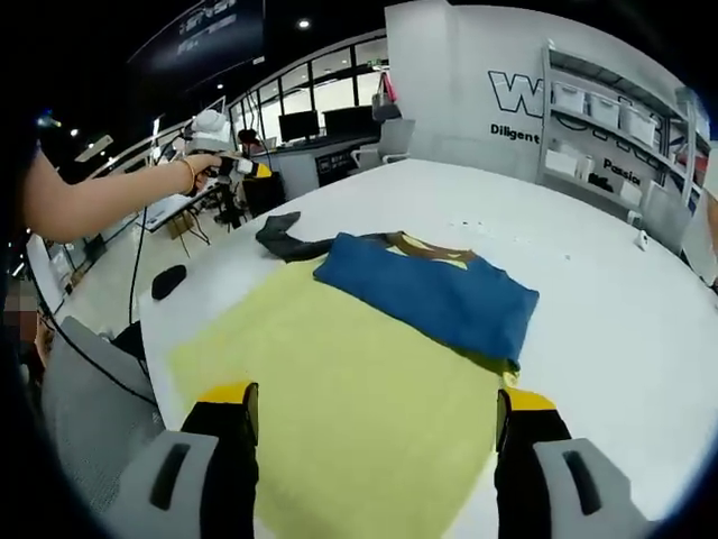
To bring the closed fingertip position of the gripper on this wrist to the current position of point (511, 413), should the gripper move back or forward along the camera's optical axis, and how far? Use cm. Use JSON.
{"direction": "back", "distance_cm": 5.3}

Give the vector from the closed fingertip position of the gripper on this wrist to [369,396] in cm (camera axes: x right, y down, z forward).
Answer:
(-1.5, 5.0, 7.0)

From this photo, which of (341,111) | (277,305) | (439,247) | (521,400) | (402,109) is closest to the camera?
(521,400)

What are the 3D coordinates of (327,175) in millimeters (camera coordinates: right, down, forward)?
(-448, -1020, 2090)

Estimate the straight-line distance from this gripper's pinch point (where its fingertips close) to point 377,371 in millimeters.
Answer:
97

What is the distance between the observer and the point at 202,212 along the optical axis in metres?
3.354

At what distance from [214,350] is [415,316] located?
0.254 m

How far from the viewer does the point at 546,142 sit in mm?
1239

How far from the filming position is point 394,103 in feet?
6.644

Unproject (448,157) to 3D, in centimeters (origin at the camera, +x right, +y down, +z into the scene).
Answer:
(36.3, -60.2, 99.8)

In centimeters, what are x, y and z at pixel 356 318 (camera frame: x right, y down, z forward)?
(-2.0, 4.3, 27.5)

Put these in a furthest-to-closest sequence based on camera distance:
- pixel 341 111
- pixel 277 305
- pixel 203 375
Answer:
pixel 341 111
pixel 277 305
pixel 203 375

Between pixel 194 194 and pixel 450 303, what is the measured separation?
435 millimetres

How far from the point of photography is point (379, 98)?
6.550ft

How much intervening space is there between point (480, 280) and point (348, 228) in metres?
0.275

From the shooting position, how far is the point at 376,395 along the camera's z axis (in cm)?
19.8

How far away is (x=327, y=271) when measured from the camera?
338 mm

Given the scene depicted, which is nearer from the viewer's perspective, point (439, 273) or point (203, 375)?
point (203, 375)

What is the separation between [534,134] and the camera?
5.343 feet

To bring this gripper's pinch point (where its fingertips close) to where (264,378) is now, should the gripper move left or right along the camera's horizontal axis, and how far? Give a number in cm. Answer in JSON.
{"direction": "left", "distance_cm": 12.5}

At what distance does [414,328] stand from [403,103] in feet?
8.841

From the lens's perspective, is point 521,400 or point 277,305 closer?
point 521,400

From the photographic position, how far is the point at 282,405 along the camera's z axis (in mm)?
191

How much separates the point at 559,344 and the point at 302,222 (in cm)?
52.7

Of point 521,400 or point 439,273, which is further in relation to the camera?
point 439,273

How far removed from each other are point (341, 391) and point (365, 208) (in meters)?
0.438

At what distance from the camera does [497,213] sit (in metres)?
0.493
